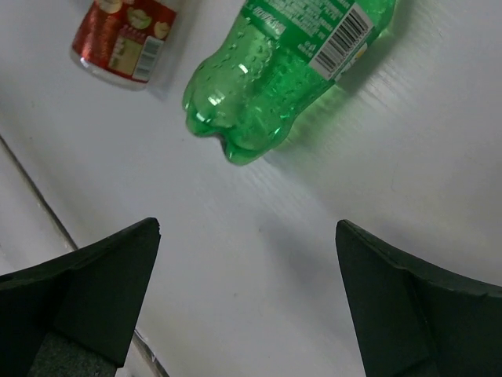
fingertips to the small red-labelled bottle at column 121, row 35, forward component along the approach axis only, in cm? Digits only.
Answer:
12.0
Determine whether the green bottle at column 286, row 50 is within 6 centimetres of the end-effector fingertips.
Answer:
Nope
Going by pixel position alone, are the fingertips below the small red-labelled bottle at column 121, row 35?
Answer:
Yep
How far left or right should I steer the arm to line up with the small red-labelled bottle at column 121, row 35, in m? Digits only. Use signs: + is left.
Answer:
0.084
